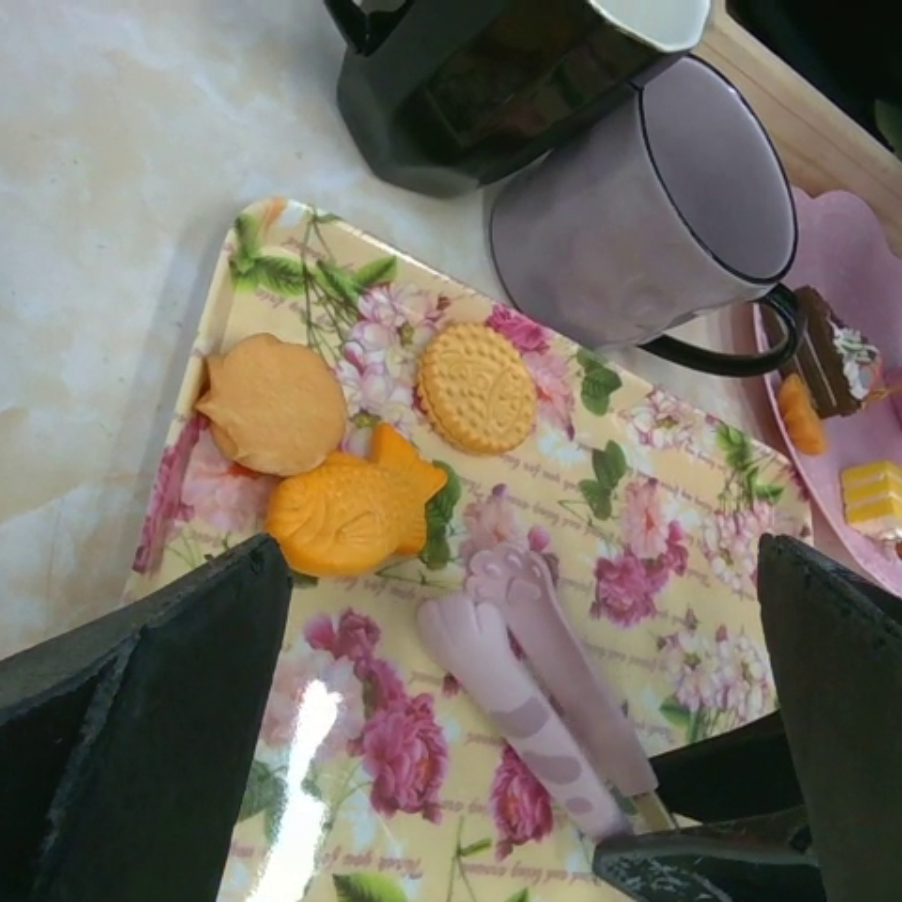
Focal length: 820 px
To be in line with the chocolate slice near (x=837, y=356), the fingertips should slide 16.1 cm right.
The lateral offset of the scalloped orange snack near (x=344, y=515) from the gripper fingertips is 4.9 cm left.
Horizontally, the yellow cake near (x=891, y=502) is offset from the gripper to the right.
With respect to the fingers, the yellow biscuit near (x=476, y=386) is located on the left.
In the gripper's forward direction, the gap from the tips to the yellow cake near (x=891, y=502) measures 17.3 cm.
